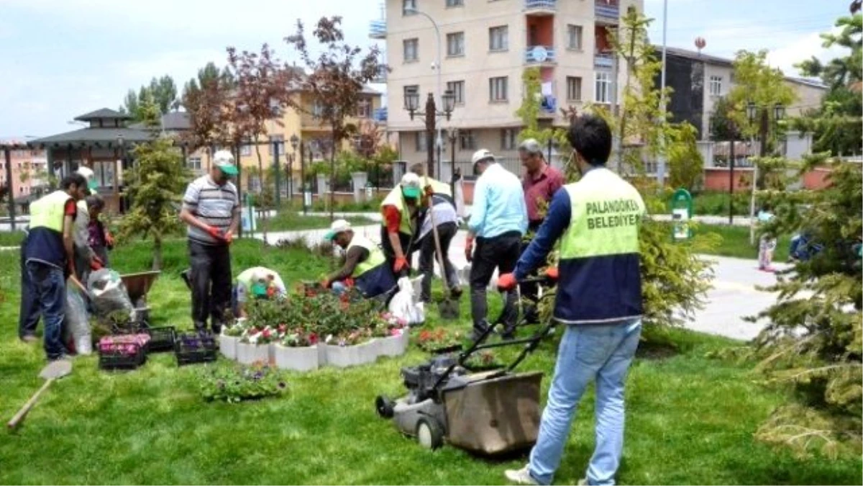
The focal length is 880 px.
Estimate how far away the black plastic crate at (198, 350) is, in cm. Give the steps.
Endpoints: (174, 348), (217, 348)
Real span ≈ 38.2 cm
Span in the image = 217 - 174 = 43 px
Depth = focal length × real span / span in the image = 880 × 38.2 / 43 = 781.8 cm
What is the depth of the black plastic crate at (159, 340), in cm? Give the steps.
Endpoints: (145, 331), (176, 331)
Real span ≈ 28.4 cm
Span in the image = 176 - 145 = 31 px
Depth = focal length × real span / span in the image = 880 × 28.4 / 31 = 806.2 cm
